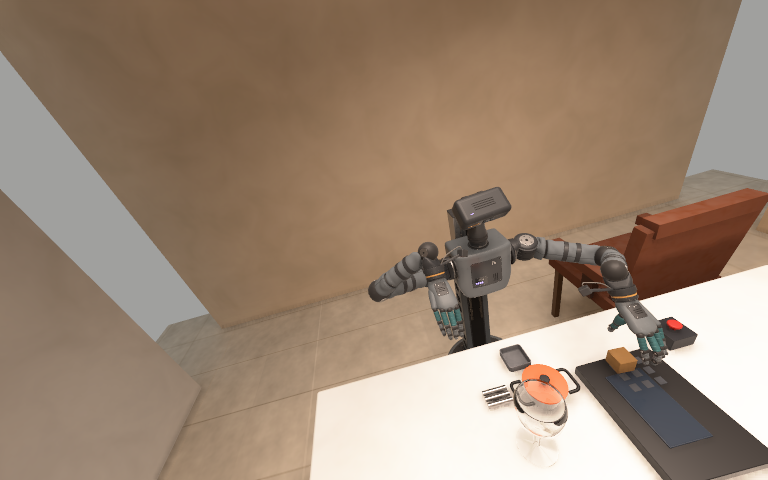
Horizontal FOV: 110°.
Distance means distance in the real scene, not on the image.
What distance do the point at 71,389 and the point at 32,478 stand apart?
35.2cm

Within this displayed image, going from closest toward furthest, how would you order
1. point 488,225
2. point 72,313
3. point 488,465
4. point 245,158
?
point 488,465 → point 72,313 → point 245,158 → point 488,225

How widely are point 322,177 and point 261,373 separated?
1.650 m

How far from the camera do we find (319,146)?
205.5cm

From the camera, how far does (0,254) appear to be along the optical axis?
4.176ft

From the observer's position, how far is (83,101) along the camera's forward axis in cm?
174.1

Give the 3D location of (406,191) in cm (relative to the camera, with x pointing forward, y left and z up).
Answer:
(231.8, -19.4, 41.8)

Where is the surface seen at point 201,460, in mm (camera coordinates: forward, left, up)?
(1700, 1153, -1393)

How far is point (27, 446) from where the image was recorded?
1.187 m

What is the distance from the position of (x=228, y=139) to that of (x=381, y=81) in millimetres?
1178

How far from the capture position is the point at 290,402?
6.187 feet

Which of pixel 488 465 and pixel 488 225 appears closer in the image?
pixel 488 465

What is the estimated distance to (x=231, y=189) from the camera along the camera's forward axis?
212.1 centimetres

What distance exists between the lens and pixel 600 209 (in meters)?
2.671

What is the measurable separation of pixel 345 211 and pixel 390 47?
1.231m

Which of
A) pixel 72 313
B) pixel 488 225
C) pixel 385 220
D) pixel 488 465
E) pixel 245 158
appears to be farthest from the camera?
pixel 488 225

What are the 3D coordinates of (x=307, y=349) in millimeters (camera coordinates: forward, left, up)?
(2256, 641, -918)

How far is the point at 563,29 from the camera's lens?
189.8 centimetres

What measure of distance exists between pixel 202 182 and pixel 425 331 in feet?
6.812

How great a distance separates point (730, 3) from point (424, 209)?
2.635 metres

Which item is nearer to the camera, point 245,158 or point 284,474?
point 284,474

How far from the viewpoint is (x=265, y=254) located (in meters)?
2.428

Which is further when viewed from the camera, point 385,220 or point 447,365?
point 385,220
